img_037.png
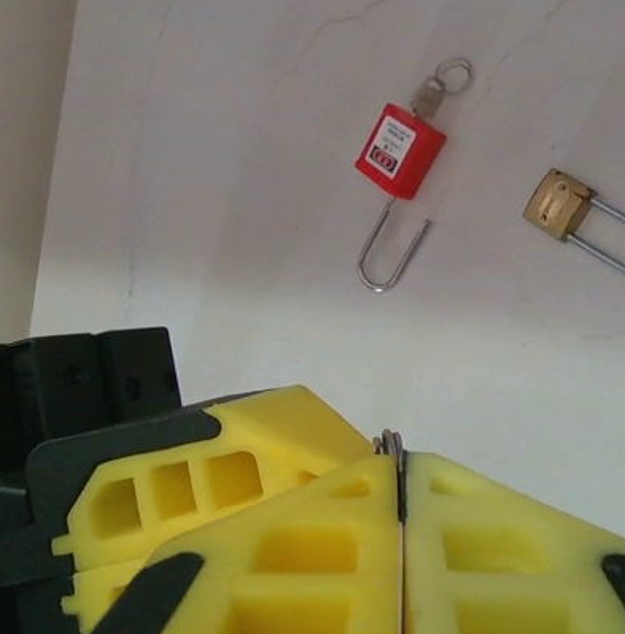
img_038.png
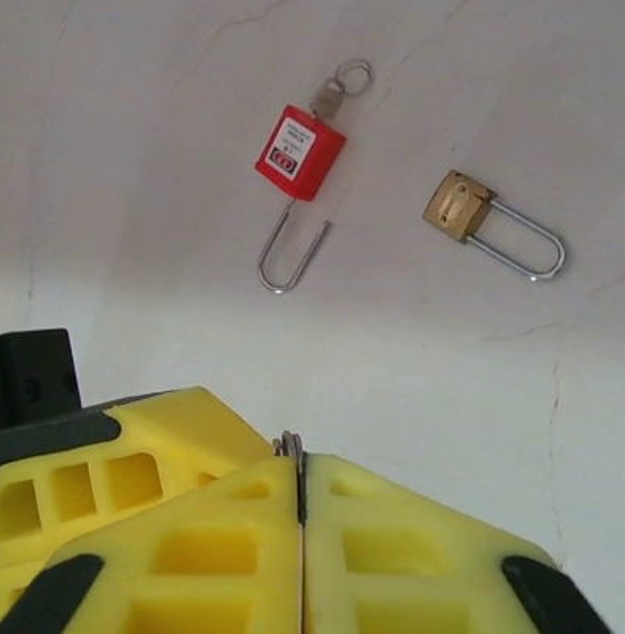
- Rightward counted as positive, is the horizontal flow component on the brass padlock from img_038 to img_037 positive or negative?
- positive
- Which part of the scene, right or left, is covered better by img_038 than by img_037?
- right
